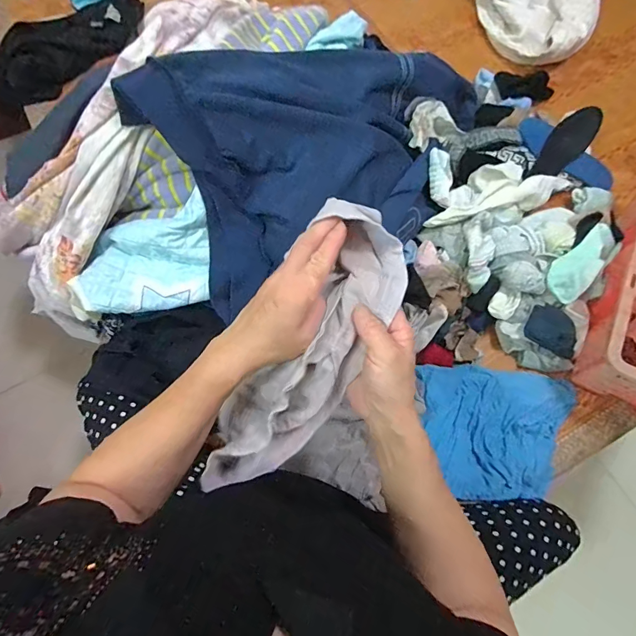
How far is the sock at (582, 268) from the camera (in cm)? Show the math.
Endpoints: (551, 293), (614, 236)
Real size ~ 15.9 cm
Size in the image = sqrt((614 - 551)**2 + (293 - 236)**2) = 85 px
Focal length ~ 390 px
Distance = focal length * real size / size in the image = 390 * 15.9 / 85 = 73.0 cm
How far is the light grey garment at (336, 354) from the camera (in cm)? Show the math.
Endpoints: (347, 202), (208, 492)
Real size ~ 32.5 cm
Size in the image = sqrt((347 - 208)**2 + (492 - 202)**2) = 322 px
Distance = focal length * real size / size in the image = 390 * 32.5 / 322 = 39.4 cm
